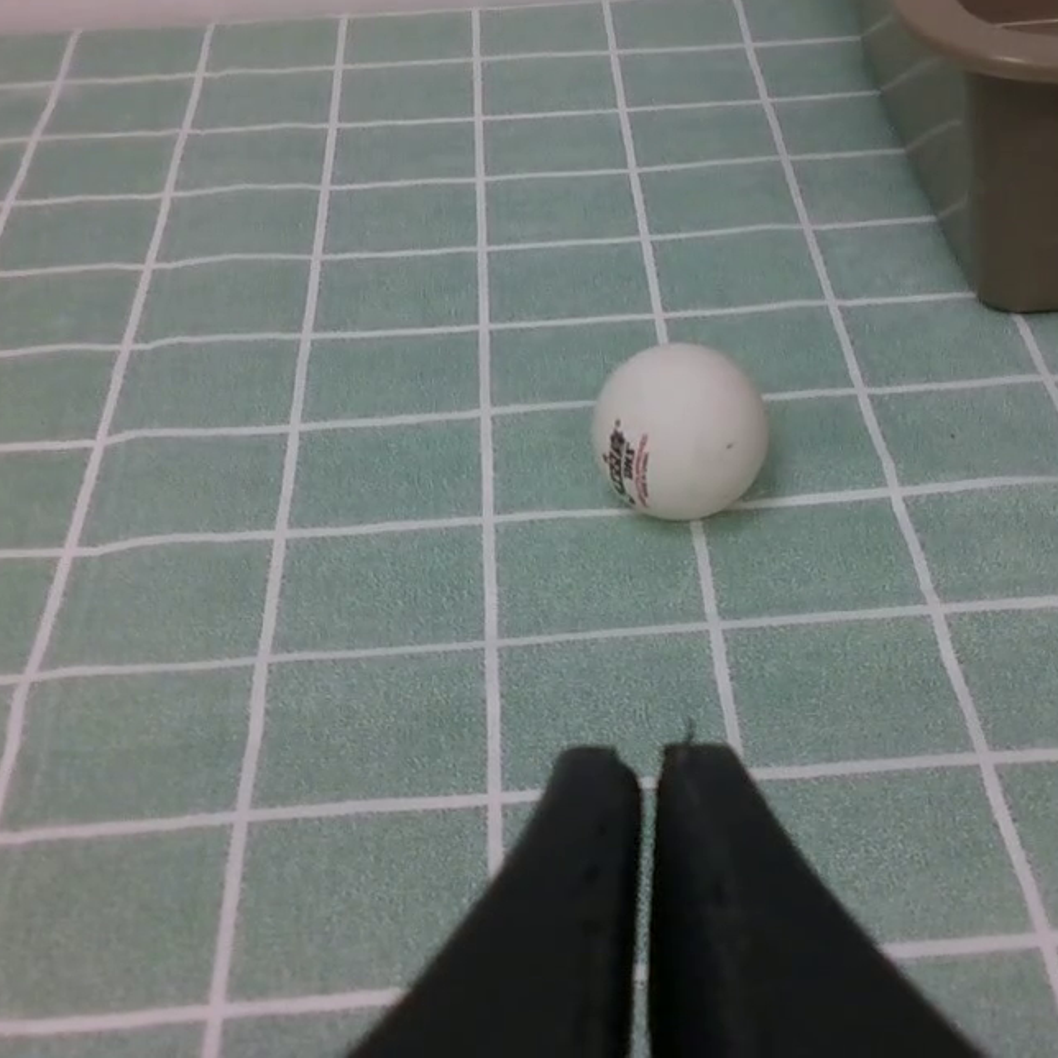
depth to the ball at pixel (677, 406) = 31.4 centimeters
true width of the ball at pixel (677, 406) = 3.8 centimeters
